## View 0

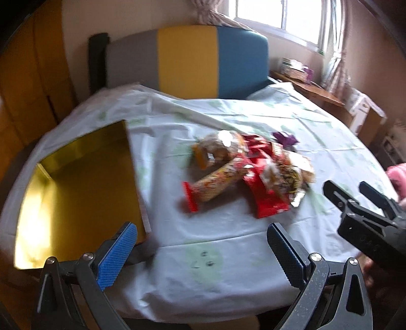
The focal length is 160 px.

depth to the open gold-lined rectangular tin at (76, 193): 231 mm
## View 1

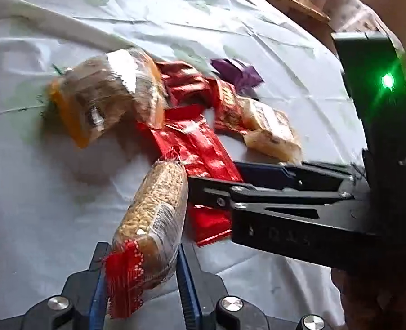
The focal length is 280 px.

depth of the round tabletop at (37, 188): 157 mm
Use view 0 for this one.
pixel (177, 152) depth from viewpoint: 296 mm
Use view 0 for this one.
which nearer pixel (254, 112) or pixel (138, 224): pixel (138, 224)
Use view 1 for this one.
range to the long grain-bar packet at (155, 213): 116 mm
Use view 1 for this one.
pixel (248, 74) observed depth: 326 mm
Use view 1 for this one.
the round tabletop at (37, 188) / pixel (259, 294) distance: 173 mm
